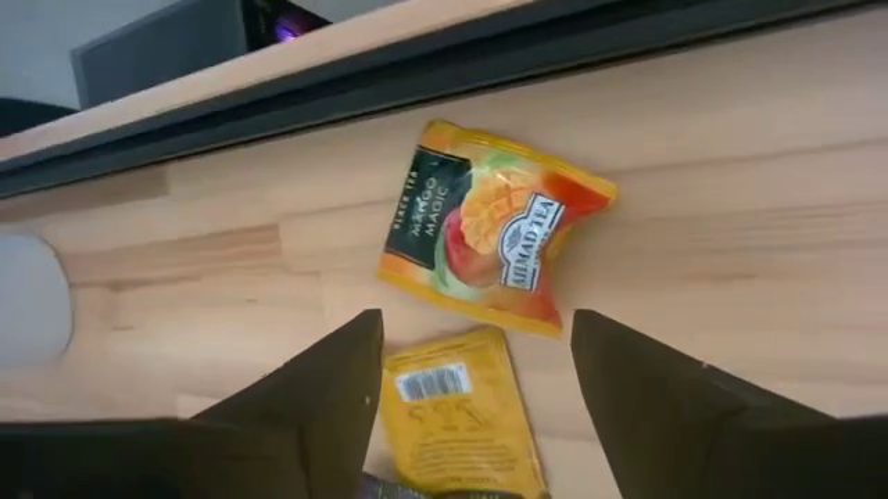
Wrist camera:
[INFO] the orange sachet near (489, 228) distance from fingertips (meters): 0.05
